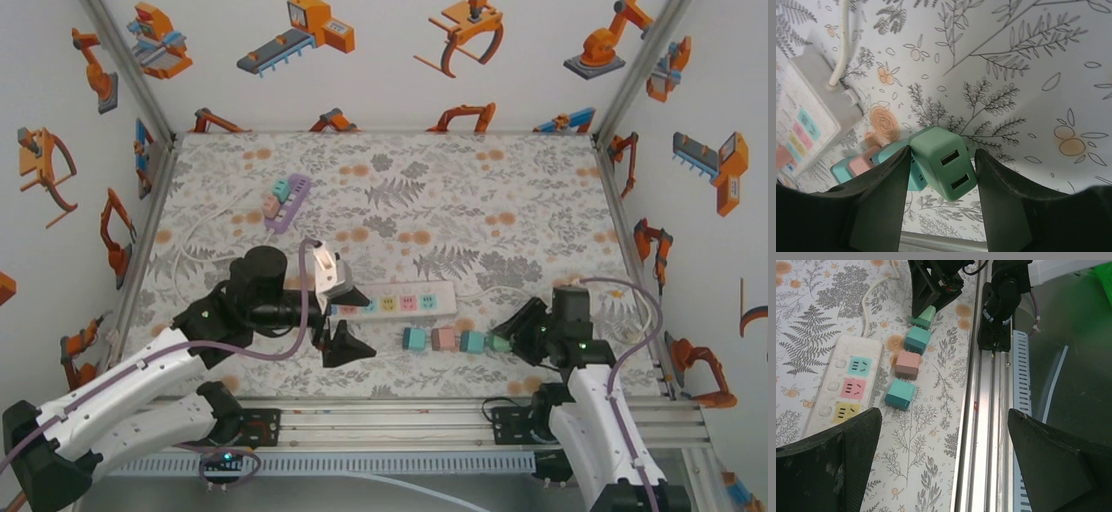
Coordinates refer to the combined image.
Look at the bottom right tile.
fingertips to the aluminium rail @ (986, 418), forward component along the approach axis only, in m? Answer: 0.122
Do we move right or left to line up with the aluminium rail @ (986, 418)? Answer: right
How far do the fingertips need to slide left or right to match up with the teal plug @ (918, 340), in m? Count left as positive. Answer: 0.049
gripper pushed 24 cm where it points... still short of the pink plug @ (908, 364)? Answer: no
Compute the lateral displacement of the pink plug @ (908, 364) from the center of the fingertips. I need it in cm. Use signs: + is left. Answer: 6.5
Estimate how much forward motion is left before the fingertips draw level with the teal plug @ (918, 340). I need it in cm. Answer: 23.9
